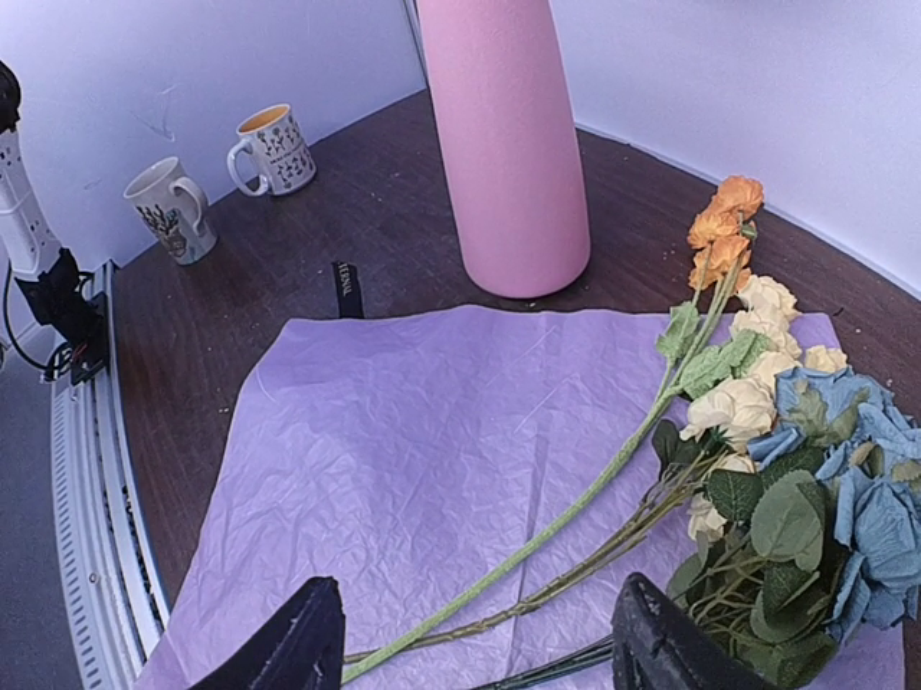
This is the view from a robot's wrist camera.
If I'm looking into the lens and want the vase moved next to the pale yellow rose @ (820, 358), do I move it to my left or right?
left
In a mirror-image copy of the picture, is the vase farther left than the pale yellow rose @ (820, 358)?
no
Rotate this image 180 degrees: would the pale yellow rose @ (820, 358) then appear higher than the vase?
yes
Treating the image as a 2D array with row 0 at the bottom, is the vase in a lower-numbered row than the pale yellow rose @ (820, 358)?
no
